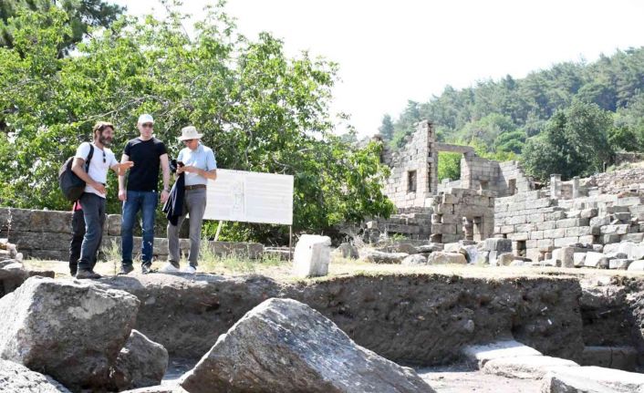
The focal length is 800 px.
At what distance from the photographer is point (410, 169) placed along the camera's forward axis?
34.8 meters

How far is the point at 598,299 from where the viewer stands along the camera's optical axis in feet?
33.3

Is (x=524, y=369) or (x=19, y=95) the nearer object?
(x=524, y=369)

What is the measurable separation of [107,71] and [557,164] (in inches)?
1726

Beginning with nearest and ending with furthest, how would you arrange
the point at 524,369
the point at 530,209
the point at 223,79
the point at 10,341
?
the point at 10,341, the point at 524,369, the point at 223,79, the point at 530,209

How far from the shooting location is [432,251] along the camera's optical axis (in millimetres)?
20531

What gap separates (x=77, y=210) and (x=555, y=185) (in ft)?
108

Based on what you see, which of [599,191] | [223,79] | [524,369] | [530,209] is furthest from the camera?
[599,191]

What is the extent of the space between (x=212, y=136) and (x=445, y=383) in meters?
11.1

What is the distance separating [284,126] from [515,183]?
24.1 meters

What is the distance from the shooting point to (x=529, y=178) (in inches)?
1586

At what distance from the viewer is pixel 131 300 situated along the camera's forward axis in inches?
227

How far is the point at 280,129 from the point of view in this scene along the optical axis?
1752 cm

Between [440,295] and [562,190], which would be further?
[562,190]

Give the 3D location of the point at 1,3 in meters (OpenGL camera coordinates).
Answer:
(-11.16, 6.73, -27.97)

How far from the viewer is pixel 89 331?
5582 mm

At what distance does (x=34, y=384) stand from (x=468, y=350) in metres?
5.30

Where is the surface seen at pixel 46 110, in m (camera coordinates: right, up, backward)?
(-6.22, 1.94, -18.17)

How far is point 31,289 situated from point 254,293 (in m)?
3.06

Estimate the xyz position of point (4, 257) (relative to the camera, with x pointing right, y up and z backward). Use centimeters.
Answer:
(-330, -63, -834)

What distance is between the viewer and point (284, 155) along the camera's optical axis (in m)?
17.2

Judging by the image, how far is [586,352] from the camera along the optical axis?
9680mm

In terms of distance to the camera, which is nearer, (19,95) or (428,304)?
(428,304)
